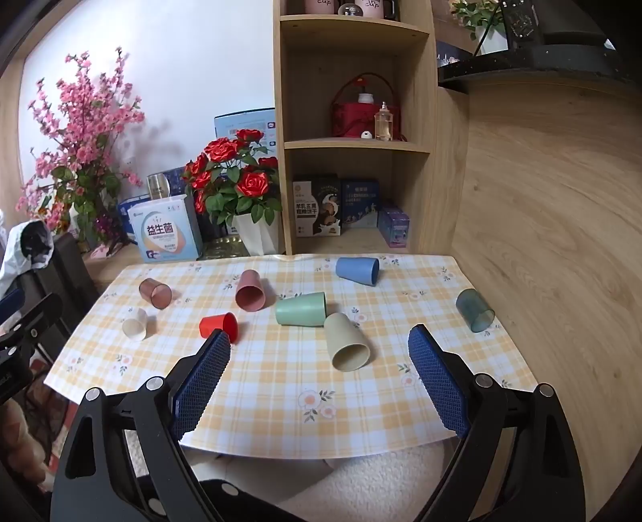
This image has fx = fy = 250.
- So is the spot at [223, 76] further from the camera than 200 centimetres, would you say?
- No.
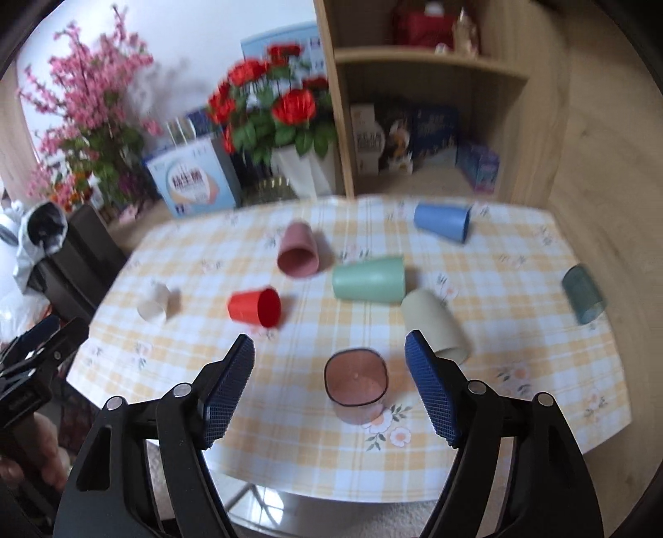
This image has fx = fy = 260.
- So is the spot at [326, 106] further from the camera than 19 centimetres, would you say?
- Yes.
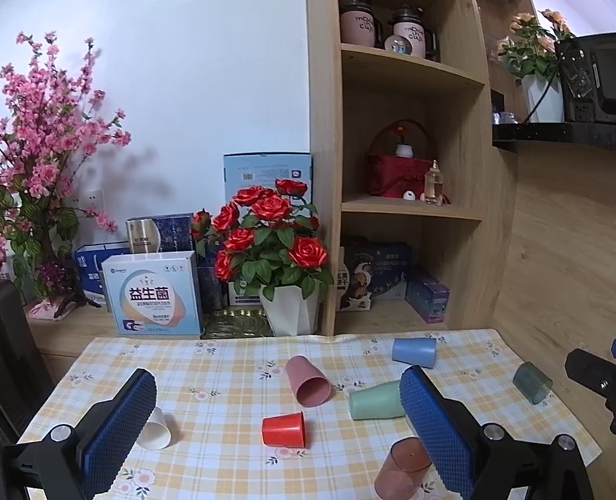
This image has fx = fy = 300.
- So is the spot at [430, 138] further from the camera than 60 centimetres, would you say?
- Yes.
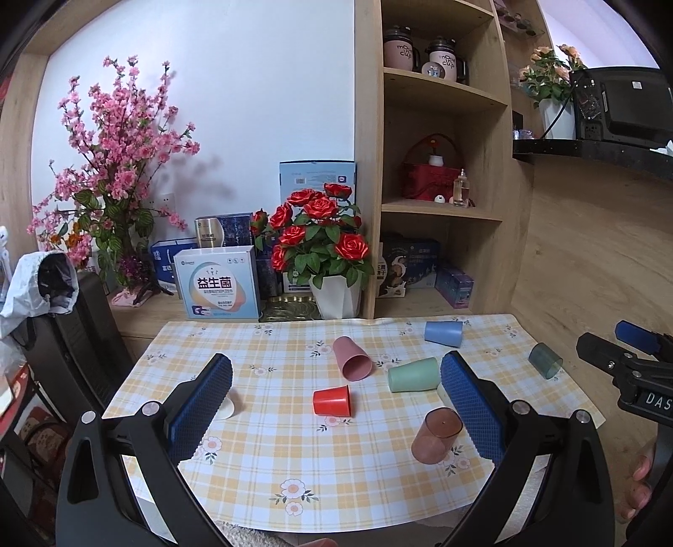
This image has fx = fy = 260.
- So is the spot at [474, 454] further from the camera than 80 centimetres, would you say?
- No.
